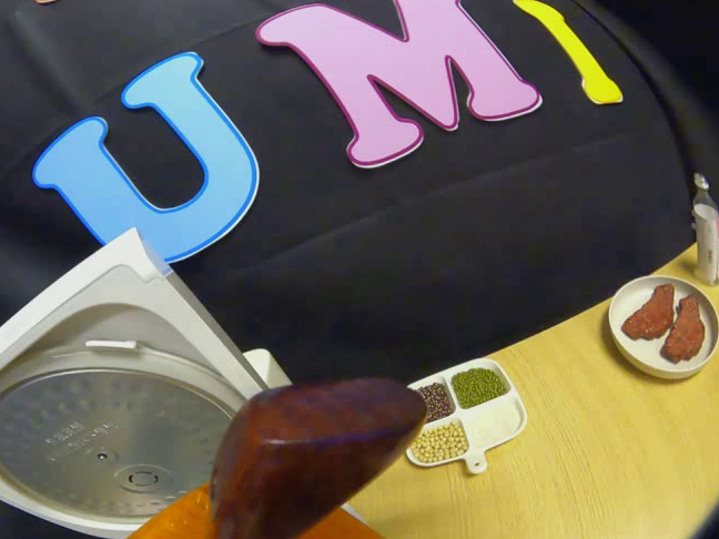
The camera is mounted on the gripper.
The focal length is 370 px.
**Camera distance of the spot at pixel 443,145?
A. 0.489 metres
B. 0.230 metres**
A.

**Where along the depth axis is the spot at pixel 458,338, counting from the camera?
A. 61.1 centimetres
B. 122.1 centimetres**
A.

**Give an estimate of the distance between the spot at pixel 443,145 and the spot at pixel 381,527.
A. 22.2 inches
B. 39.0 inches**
A.

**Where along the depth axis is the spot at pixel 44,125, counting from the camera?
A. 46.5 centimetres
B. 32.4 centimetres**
B.

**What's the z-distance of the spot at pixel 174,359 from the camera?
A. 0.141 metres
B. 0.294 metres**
A.

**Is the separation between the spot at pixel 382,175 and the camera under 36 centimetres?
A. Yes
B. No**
B.

